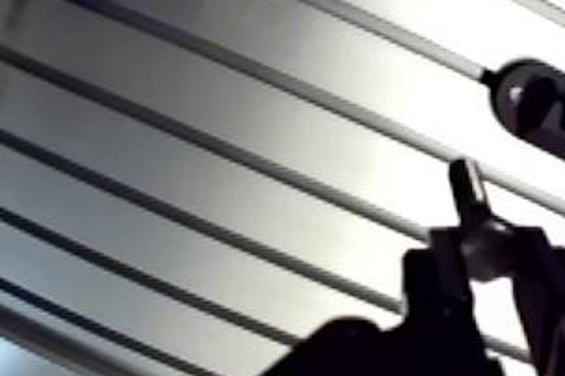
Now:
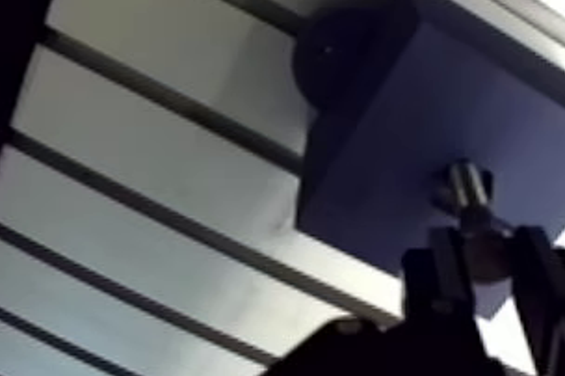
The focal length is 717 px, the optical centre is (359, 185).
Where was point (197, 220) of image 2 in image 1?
out of view
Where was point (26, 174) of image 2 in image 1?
out of view
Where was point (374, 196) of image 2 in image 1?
out of view
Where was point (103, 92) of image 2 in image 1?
out of view
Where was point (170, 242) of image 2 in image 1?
out of view
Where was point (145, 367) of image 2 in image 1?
out of view
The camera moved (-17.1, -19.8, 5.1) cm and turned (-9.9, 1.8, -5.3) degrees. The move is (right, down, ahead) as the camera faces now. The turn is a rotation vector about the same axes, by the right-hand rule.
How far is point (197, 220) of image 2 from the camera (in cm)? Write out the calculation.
In image 1: out of view, so can't triangulate
Estimated depth ~ 29.8 cm
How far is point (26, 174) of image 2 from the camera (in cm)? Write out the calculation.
In image 1: out of view, so can't triangulate
Estimated depth ~ 28.8 cm
